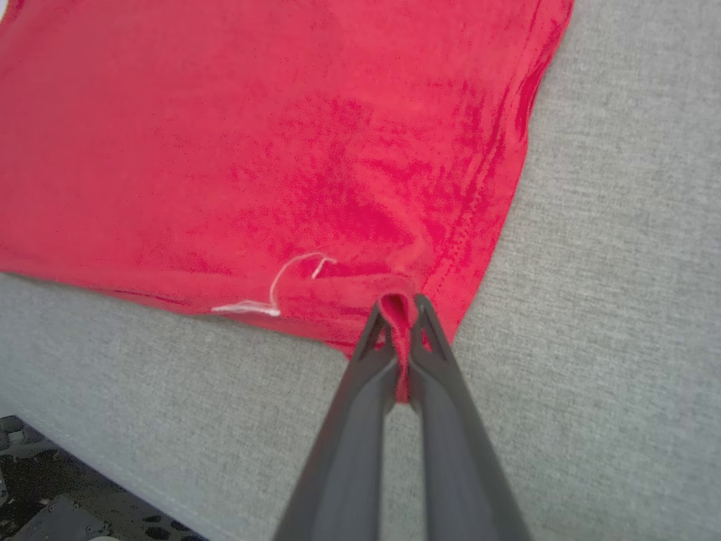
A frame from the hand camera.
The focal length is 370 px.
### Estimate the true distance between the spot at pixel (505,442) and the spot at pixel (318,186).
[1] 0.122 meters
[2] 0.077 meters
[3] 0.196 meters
[1] 0.122 meters

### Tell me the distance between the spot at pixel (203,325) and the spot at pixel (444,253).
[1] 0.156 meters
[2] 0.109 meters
[2] 0.109 meters

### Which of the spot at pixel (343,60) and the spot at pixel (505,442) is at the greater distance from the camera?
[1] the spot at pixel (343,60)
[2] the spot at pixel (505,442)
[1] the spot at pixel (343,60)

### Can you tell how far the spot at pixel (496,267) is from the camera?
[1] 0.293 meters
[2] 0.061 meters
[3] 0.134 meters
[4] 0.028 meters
[3] 0.134 meters

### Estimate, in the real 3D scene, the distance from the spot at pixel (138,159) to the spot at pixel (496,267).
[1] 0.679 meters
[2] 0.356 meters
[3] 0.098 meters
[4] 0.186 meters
[4] 0.186 meters

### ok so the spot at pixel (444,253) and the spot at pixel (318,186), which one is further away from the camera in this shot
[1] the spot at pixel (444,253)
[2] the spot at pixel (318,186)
[2] the spot at pixel (318,186)

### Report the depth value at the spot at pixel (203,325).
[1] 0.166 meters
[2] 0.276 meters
[1] 0.166 meters

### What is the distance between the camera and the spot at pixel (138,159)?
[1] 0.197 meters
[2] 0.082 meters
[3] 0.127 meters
[1] 0.197 meters

